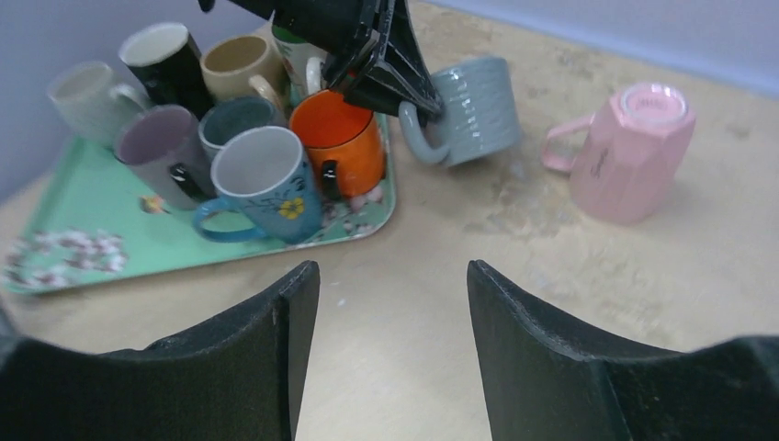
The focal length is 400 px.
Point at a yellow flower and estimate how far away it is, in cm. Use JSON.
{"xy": [290, 210], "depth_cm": 35.7}
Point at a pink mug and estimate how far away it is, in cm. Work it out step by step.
Pixel: (626, 163)
Endpoints: (571, 188), (694, 121)
Span in pixels = √((694 − 571)² + (188 − 121)²) = 140 px
True span ≈ 11.5 cm
Distance from the camera = focal length × true span / span in pixels = 400 × 11.5 / 140 = 32.9 cm
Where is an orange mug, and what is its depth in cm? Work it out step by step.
Pixel: (333, 126)
Endpoints: (317, 93), (368, 191)
Span in pixels = √((368 − 317)² + (191 − 93)²) = 110 px
True span ≈ 11.4 cm
Distance from the camera = focal length × true span / span in pixels = 400 × 11.4 / 110 = 41.5 cm
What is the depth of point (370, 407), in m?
0.325
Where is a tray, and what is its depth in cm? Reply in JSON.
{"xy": [104, 234], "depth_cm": 46.8}
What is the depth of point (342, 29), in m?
0.311
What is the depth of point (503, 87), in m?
0.363
